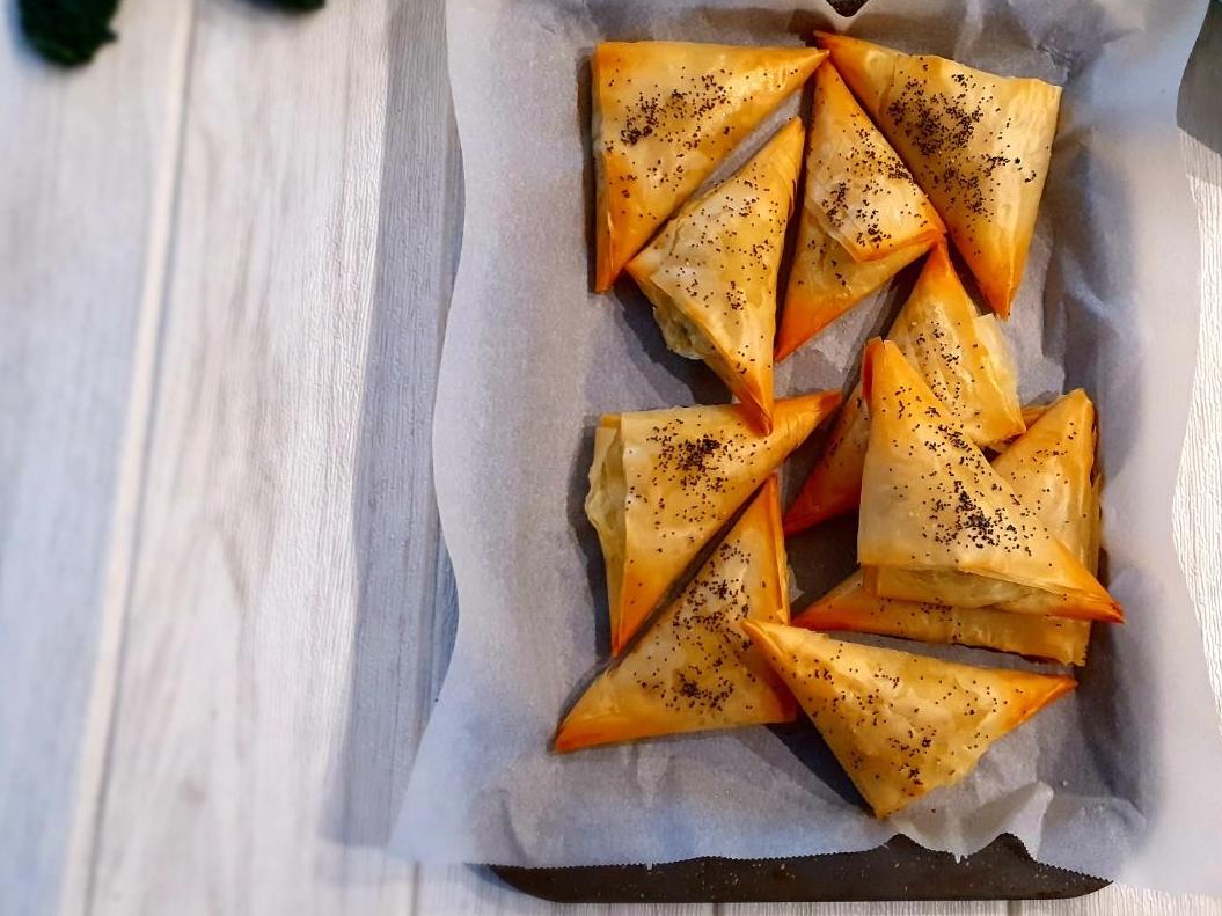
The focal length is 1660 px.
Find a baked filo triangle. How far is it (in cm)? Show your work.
Location: (901, 709)
Edge pixels: (748, 632), (1011, 730)
Size in the image = sqrt((1011 - 748)^2 + (730 - 632)^2) = 281 px
True size: about 10.4 cm
Distance = focal length * true size / size in the image = 1660 * 10.4 / 281 = 61.4 cm
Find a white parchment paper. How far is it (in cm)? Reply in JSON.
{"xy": [616, 358], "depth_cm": 65.3}
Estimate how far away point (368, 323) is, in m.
0.65
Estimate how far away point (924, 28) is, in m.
0.67
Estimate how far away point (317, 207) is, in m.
0.66
